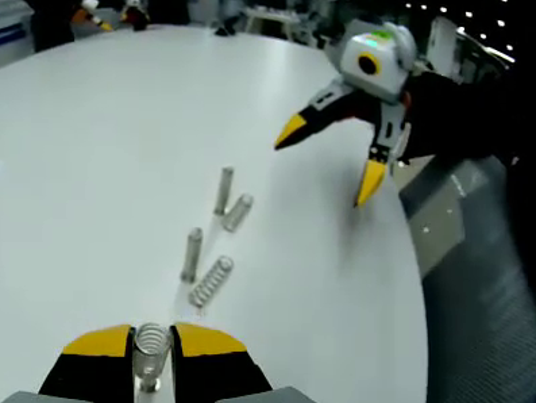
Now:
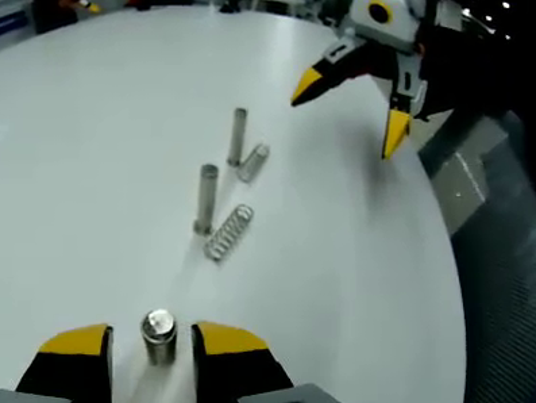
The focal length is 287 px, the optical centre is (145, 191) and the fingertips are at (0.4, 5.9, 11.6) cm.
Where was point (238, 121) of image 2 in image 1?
[225, 176]
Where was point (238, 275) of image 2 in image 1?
[218, 318]
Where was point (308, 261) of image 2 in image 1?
[281, 306]
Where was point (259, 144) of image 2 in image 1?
[244, 193]
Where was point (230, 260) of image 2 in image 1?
[211, 306]
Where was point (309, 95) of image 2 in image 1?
[293, 140]
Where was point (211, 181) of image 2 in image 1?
[196, 243]
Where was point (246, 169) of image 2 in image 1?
[230, 219]
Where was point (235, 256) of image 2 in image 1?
[216, 302]
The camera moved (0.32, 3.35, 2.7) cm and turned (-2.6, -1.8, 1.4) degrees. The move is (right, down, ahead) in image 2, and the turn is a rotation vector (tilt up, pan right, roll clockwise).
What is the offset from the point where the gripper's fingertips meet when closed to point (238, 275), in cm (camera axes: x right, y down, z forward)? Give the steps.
In image 1: (218, 318)
Lens distortion: too large to triangulate
Depth by eye ≈ 18.6 cm
Right of the camera ≈ 6.4 cm
Down from the camera ≈ 5.8 cm
Offset = (right, down, depth) − fingertips = (6.4, 5.8, 18.6) − (0.4, 5.9, 11.6) = (6.0, -0.1, 7.0) cm
If I closed now, would that point be between the fingertips? no
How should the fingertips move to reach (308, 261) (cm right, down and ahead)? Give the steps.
In image 1: (281, 306)
Lens distortion: too large to triangulate
Depth by eye ≈ 18.6 cm
Right of the camera ≈ 12.2 cm
Down from the camera ≈ 5.3 cm
Offset = (right, down, depth) − fingertips = (12.2, 5.3, 18.6) − (0.4, 5.9, 11.6) = (11.8, -0.6, 7.0) cm
If I closed now, would that point be between the fingertips? no
